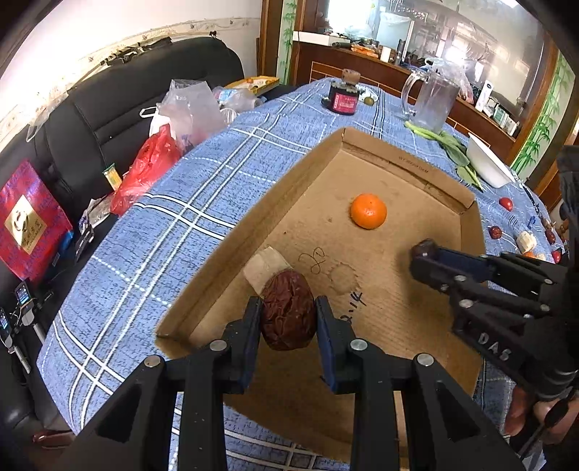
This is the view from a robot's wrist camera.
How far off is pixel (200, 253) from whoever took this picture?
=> 172 mm.
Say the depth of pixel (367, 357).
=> 68 mm.
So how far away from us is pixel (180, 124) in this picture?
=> 555 mm.
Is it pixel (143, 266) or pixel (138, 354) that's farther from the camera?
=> Pixel (143, 266).
